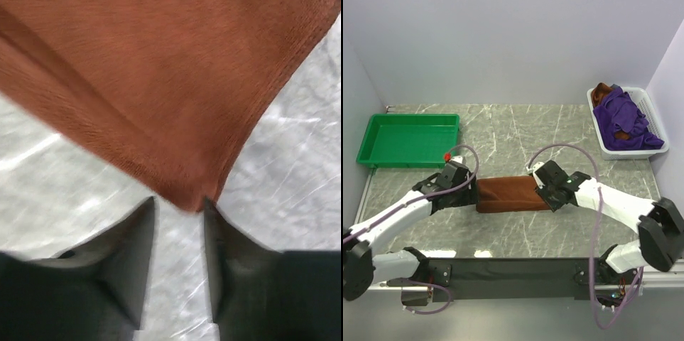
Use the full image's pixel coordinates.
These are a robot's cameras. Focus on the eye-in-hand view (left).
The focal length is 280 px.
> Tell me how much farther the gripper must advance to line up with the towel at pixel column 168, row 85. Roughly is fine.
5 centimeters
